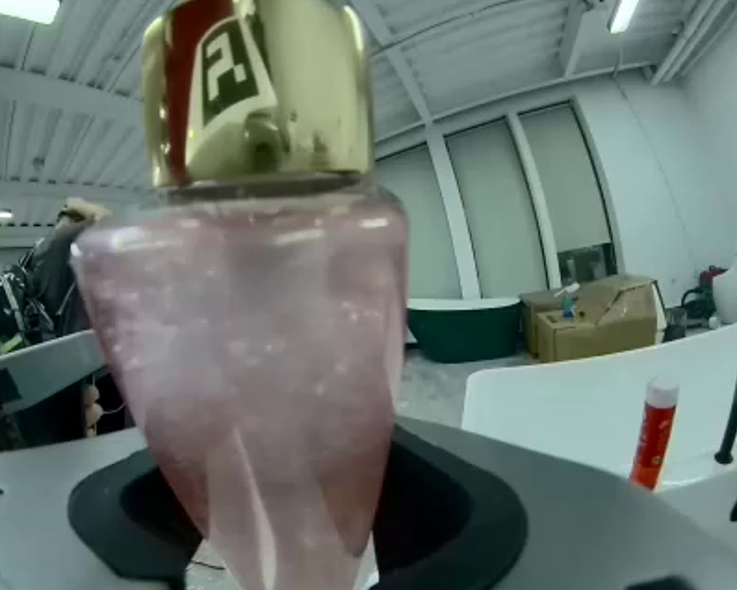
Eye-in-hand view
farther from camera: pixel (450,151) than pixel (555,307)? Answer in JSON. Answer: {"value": true}
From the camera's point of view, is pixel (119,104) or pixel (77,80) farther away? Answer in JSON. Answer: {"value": "pixel (119,104)"}
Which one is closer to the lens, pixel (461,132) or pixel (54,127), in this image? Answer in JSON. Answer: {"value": "pixel (54,127)"}
